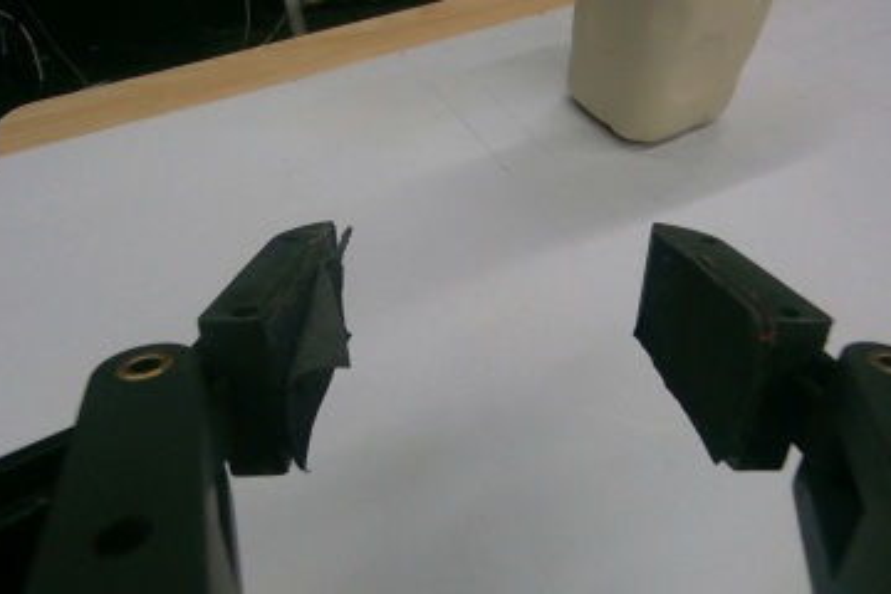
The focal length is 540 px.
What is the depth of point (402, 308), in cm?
24.8
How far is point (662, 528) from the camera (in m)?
0.19
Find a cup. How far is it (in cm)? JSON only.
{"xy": [664, 63], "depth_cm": 26.9}
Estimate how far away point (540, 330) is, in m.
0.24
